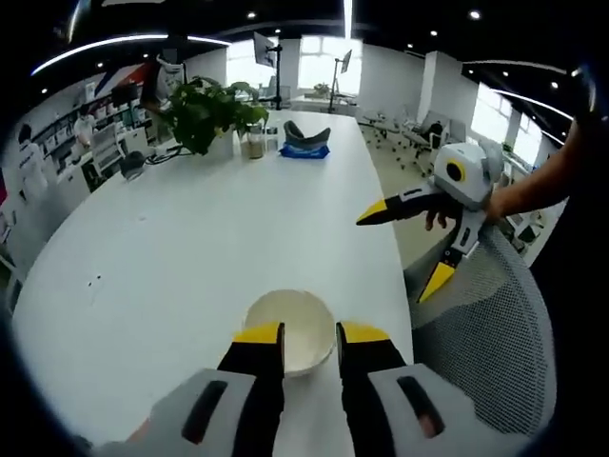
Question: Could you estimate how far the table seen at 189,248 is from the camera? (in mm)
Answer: That's 339 millimetres.

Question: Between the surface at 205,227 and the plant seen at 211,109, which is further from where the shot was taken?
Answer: The plant seen at 211,109 is further.

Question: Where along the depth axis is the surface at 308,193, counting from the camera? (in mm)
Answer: Depth: 505 millimetres.

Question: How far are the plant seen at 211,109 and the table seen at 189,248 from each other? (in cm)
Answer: roughly 43.3 centimetres

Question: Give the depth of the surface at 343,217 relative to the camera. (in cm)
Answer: Depth: 43.9 centimetres.

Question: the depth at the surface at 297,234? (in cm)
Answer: Around 38.8 centimetres.

